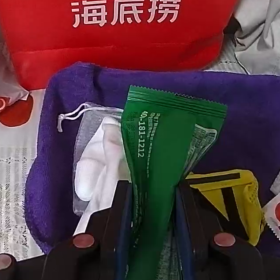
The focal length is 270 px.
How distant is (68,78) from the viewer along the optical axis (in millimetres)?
228

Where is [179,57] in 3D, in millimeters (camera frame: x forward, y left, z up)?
(274, -41, 86)

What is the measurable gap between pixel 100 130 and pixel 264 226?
164 millimetres

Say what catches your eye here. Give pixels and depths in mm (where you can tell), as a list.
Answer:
- yellow mesh pouch [237, 201]
- white glove [103, 162]
- purple towel [252, 114]: 278 mm
- green sachet [163, 162]: 126 mm

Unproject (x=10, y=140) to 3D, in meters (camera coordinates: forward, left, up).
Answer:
(0.239, 0.124, -0.001)

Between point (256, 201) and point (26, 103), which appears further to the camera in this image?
point (26, 103)

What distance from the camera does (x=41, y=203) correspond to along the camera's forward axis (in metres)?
0.18

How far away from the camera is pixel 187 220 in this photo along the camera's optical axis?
3.62 inches

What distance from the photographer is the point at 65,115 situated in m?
0.23

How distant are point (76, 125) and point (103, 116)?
2.7 cm

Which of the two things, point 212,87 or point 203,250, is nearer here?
point 203,250

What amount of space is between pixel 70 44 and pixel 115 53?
4.5 centimetres

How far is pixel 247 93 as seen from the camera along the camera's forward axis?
27.4 centimetres

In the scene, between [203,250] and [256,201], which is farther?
[256,201]

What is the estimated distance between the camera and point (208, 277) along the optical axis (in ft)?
0.23

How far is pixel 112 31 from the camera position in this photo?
23.0 centimetres

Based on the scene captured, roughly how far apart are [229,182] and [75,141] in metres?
0.13

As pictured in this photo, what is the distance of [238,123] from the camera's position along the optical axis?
0.888 feet
